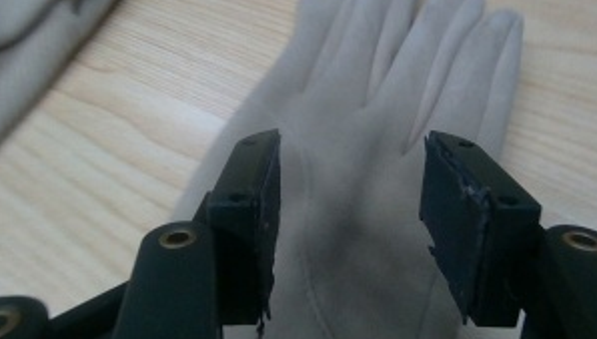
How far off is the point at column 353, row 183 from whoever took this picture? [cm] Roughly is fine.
Somewhere near 11 centimeters.
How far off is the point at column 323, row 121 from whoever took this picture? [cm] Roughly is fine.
It's roughly 13 centimeters from the lens.
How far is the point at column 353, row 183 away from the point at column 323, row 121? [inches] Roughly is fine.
approx 1 inch
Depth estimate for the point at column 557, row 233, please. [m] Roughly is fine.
It's 0.07 meters away.
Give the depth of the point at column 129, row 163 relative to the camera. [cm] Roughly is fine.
Approximately 16 centimeters.
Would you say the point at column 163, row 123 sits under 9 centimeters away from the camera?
No
